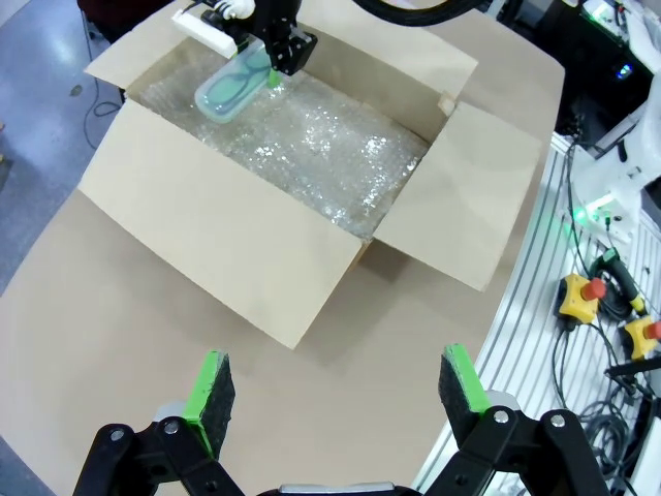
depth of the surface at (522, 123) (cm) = 61
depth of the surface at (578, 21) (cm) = 120
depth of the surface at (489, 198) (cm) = 38
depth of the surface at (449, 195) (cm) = 38
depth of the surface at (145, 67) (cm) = 41
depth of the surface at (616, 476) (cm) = 54
